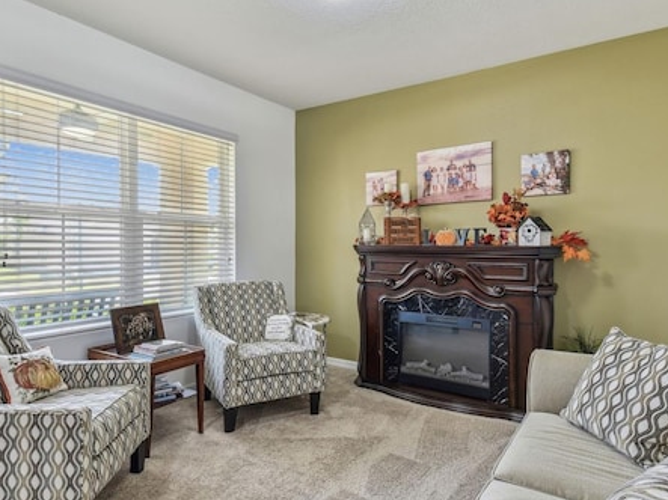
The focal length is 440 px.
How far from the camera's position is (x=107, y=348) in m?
2.82

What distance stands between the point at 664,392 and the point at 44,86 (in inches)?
133

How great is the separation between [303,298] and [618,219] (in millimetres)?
2791

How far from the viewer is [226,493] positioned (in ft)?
6.90

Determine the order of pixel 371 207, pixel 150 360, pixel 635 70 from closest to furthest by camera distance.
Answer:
pixel 150 360 → pixel 635 70 → pixel 371 207

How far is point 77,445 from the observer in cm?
159

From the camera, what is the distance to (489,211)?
3.35 metres

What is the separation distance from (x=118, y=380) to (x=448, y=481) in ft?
5.82

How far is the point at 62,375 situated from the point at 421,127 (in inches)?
127

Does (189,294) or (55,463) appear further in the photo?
(189,294)

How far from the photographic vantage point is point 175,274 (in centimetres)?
349

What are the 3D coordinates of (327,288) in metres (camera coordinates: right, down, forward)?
(-0.07, 0.38, 4.42)

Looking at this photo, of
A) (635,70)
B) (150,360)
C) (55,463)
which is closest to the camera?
(55,463)

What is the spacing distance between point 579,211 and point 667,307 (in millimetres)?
823

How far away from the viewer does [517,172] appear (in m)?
3.47

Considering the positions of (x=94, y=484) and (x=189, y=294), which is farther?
(x=189, y=294)

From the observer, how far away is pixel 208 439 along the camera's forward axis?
2.68 meters

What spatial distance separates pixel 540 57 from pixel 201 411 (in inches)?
136

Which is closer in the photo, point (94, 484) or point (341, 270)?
point (94, 484)

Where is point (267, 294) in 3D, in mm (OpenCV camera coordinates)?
(-564, 373, 3683)

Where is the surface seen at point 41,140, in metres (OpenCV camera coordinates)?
(-1.81, -0.67, 2.62)

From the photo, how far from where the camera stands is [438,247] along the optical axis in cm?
340

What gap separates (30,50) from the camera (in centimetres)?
253
